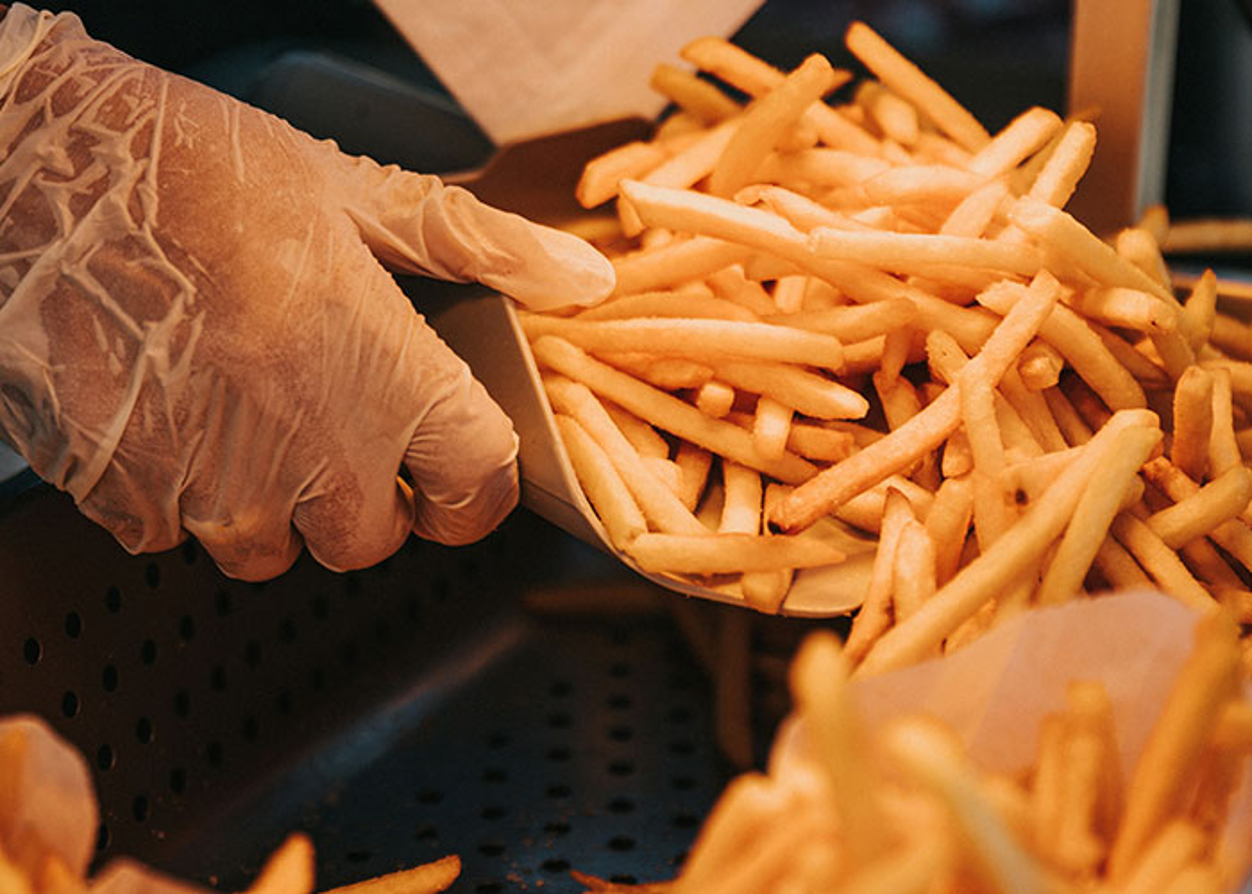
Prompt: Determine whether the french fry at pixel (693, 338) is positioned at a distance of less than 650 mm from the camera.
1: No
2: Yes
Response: 2

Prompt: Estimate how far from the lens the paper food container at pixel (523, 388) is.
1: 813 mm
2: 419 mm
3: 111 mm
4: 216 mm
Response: 2

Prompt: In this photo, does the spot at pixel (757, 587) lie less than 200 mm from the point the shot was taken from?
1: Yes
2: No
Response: 2

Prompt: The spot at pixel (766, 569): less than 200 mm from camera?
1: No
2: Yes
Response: 1

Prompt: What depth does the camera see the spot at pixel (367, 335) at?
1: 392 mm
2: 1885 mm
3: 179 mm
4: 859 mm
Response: 1

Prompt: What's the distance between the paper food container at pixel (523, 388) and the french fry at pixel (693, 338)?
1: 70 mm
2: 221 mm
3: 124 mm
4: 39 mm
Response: 4

